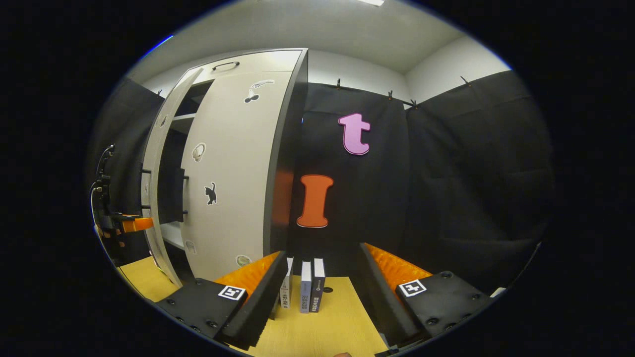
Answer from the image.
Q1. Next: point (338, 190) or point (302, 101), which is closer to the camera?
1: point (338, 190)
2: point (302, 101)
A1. 2: point (302, 101)

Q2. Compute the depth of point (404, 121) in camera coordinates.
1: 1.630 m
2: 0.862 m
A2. 2: 0.862 m

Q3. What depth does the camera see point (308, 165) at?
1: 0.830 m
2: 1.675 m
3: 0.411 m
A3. 1: 0.830 m

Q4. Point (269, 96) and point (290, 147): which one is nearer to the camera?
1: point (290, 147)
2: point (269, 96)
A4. 2: point (269, 96)

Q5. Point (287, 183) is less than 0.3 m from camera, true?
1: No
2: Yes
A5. 1: No

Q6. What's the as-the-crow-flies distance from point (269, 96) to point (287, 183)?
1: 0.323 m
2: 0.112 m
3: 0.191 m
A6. 1: 0.323 m

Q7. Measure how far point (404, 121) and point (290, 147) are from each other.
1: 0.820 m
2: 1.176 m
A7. 1: 0.820 m

